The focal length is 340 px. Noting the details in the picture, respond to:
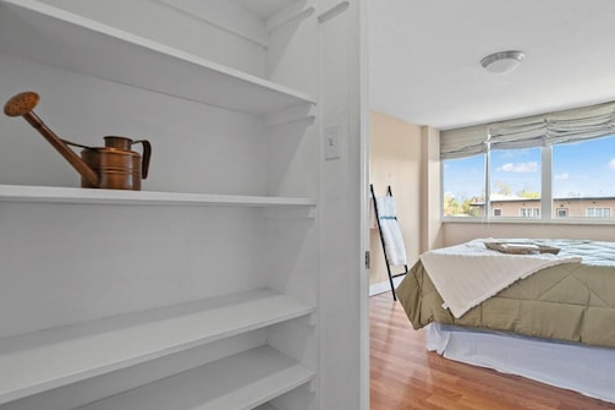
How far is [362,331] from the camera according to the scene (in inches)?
44.4

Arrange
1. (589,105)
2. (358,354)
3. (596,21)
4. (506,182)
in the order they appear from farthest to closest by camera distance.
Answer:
(506,182), (589,105), (596,21), (358,354)

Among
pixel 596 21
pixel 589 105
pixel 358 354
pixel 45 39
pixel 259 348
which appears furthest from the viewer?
pixel 589 105

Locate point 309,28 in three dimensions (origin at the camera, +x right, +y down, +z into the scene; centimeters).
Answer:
(1, -66, 128)

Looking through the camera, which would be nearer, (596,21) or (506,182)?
(596,21)

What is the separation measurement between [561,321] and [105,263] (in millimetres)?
2356

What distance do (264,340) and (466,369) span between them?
1564 millimetres

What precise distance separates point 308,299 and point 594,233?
454 cm

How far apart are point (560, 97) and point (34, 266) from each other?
4.83m

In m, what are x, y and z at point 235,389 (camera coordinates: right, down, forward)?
(-0.23, 0.59, 1.09)

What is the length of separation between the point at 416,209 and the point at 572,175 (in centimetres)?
208

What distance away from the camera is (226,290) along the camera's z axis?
4.35ft

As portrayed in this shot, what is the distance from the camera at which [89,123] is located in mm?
1037

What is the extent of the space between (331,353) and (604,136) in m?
4.78

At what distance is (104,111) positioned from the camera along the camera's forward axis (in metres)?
1.06

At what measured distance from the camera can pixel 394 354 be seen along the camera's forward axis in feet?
8.06

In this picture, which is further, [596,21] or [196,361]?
[596,21]

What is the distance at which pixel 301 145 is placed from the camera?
4.32 ft

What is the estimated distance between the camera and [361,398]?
1118mm

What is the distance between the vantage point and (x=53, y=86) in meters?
0.97

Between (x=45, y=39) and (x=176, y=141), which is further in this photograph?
(x=176, y=141)

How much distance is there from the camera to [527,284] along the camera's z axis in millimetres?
2090

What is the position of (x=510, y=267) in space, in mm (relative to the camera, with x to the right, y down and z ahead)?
(1334, 410, 2154)
